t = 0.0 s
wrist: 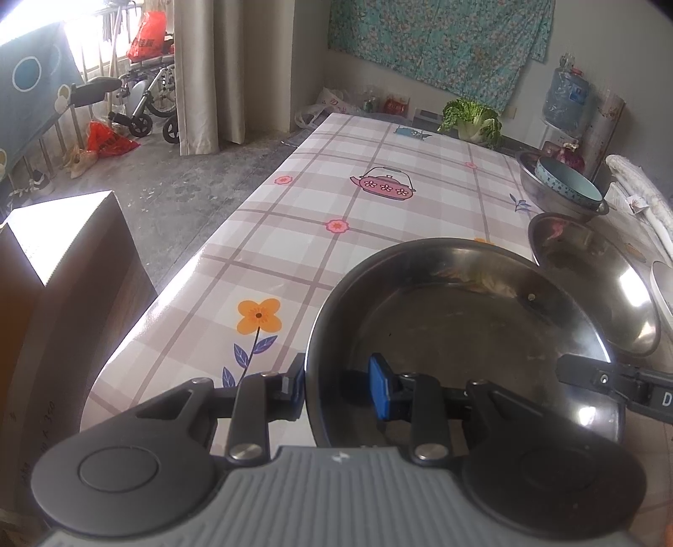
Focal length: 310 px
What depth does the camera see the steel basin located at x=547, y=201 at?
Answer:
345 mm
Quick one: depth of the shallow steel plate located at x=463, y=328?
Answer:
181 mm
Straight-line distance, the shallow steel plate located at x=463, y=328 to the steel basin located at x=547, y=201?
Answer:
298 mm
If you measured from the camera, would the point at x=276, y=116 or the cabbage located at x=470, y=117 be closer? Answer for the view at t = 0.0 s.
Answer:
the cabbage located at x=470, y=117
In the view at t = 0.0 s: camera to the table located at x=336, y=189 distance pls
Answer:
337 mm
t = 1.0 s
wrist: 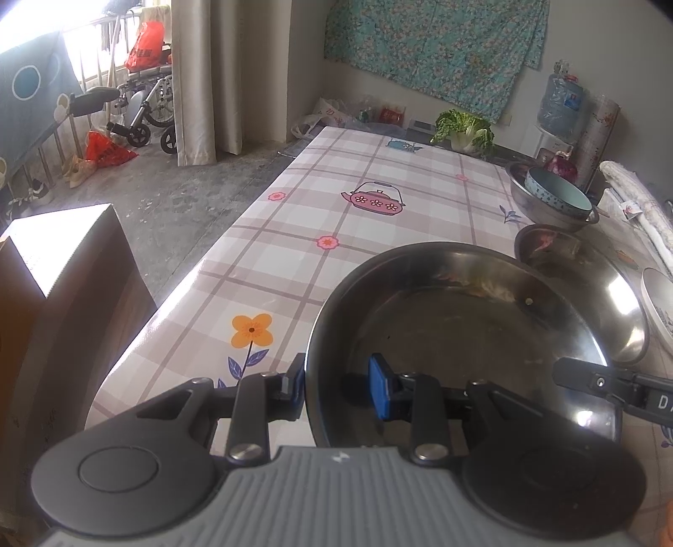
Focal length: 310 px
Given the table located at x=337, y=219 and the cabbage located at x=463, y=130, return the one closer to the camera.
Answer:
the table
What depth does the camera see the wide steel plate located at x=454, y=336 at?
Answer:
183 mm
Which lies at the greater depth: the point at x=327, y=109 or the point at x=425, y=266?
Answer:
the point at x=327, y=109
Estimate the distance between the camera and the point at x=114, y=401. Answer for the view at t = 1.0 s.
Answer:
165 mm
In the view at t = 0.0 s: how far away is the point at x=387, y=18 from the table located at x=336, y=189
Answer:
1924 mm
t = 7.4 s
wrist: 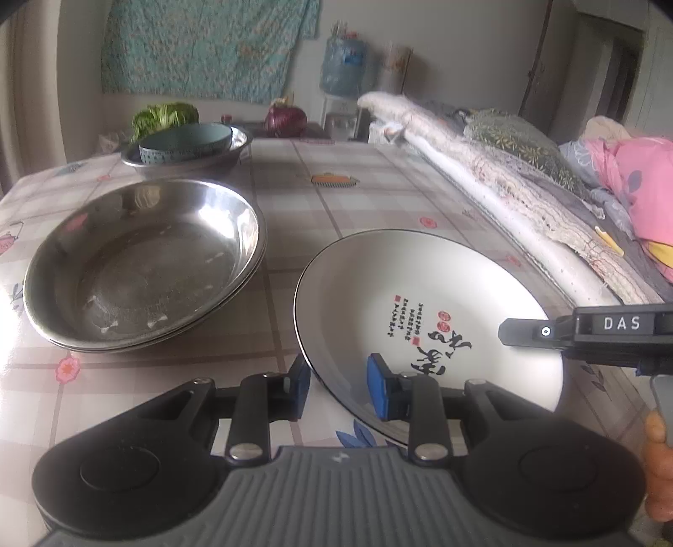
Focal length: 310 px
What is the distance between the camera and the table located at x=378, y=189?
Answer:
390 mm
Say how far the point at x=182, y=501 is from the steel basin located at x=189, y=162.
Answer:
316 mm
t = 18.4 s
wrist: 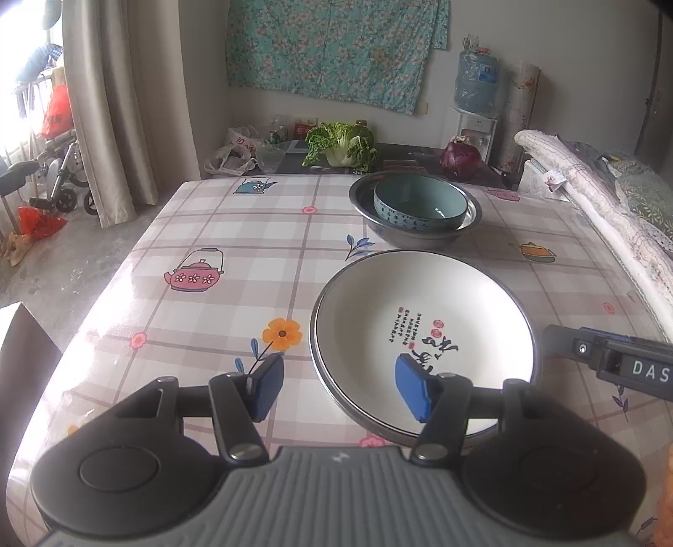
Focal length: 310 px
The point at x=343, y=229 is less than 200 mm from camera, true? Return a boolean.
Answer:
false
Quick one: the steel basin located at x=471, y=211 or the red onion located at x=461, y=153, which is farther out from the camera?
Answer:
the red onion
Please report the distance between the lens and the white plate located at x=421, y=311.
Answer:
282 mm
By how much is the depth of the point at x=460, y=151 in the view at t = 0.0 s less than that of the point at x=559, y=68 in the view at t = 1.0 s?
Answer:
765 mm
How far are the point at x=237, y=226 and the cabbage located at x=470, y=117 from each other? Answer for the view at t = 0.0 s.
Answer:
607 mm
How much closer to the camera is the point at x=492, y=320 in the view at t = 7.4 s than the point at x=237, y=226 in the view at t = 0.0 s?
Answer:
73 mm
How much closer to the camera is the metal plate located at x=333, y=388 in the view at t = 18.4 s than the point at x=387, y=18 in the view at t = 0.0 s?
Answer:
1207 mm
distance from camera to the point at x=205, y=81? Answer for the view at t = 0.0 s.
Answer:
1118 mm
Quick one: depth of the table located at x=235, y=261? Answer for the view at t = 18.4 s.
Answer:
351 mm
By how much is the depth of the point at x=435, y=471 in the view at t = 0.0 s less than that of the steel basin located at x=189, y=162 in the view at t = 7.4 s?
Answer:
224 mm
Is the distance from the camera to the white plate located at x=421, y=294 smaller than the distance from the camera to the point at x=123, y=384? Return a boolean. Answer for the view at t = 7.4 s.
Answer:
false
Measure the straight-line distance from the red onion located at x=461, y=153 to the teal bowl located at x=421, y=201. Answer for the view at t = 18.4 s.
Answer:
322 mm
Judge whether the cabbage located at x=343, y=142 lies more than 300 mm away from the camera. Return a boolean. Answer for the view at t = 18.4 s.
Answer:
true
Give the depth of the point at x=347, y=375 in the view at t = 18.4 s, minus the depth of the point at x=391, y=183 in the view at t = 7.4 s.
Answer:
-189 mm
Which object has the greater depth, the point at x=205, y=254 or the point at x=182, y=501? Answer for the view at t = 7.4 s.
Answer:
the point at x=205, y=254
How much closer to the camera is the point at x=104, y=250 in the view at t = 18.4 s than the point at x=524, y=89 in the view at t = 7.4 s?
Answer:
705 mm
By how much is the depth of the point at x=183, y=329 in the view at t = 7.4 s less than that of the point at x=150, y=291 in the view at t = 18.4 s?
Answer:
168 mm
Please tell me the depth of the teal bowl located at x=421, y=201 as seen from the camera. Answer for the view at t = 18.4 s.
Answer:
396 mm
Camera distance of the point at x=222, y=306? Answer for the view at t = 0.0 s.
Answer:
216 mm
